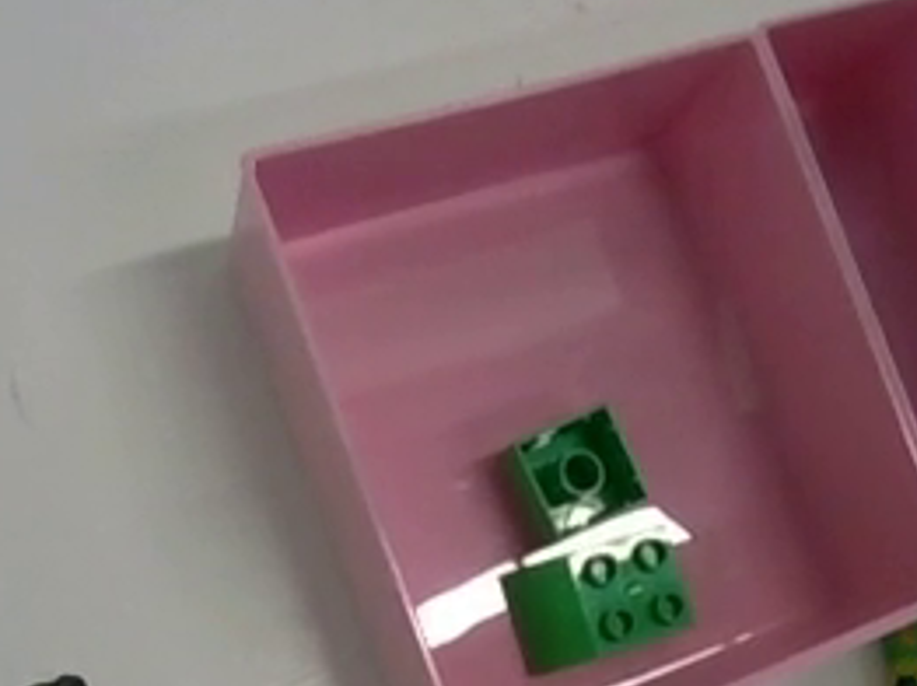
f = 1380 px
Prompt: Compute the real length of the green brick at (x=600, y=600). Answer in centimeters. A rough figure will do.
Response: 5

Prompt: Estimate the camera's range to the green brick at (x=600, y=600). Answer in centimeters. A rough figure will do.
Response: 39

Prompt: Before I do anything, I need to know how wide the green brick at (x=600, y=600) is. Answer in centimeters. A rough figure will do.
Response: 3

